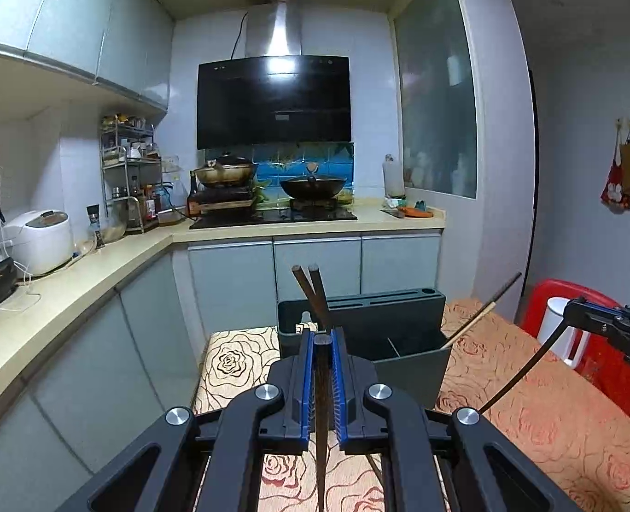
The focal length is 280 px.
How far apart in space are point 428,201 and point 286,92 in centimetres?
94.7

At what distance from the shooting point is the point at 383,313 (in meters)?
0.326

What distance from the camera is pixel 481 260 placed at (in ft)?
3.137

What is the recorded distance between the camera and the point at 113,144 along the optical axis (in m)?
1.020

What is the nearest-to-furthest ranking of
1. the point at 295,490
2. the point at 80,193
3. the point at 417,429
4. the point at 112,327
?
the point at 417,429, the point at 295,490, the point at 112,327, the point at 80,193

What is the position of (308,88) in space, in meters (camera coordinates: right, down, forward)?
(-0.038, -0.913, 1.359)

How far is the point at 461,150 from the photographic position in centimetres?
98.8

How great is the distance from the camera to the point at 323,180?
1240 mm

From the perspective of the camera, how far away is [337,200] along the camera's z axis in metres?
1.530

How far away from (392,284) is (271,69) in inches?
50.79

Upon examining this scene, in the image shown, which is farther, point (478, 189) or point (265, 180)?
point (265, 180)

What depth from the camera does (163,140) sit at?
4.724 feet

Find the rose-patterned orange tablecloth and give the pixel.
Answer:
(549, 423)

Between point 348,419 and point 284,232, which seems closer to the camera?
point 348,419

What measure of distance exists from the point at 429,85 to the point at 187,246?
1.359 m

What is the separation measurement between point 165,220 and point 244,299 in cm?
59.5

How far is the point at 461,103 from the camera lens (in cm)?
92.5

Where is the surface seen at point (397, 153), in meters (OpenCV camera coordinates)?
(0.502, -0.636, 1.621)
